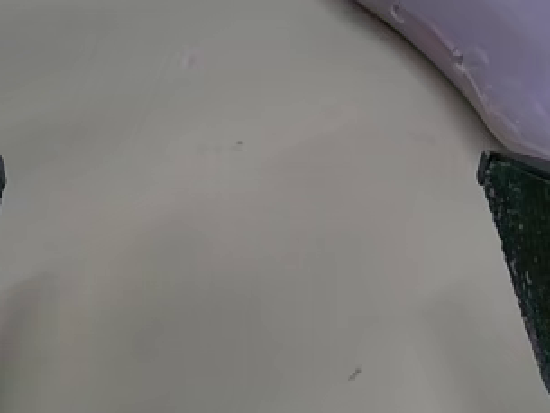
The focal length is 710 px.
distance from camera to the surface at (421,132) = 0.173 metres
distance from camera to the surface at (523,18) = 0.159 metres
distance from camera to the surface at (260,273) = 0.137 metres
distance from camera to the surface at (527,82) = 0.155 metres
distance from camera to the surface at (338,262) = 0.142 metres
